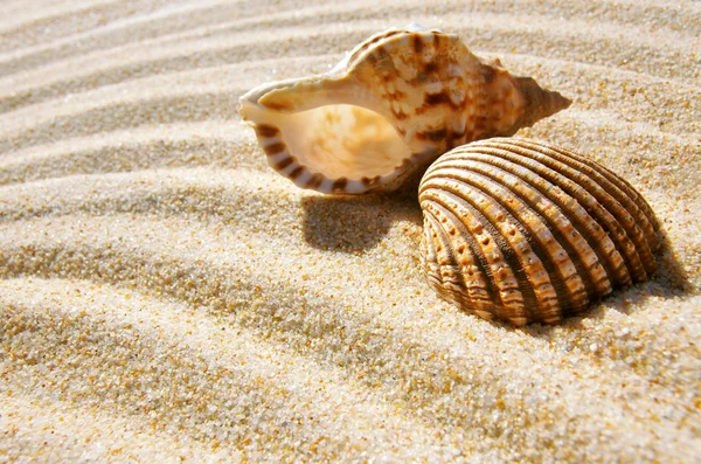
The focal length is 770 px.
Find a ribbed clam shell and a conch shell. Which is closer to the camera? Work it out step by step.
Ribbed clam shell: pixel (532, 229), depth ≈ 15.7 cm
Conch shell: pixel (390, 111), depth ≈ 19.3 cm
Comparison: 15.7 < 19.3
Closer: ribbed clam shell
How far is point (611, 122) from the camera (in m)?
0.21
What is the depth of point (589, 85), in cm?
22.0
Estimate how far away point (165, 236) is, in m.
0.20
